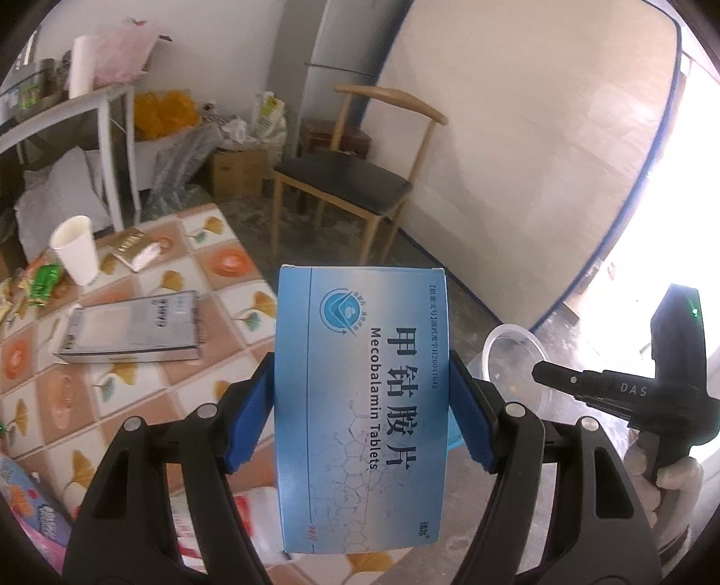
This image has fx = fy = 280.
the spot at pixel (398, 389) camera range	101 mm
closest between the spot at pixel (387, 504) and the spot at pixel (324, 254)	The spot at pixel (387, 504)
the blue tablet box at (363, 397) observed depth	99 mm
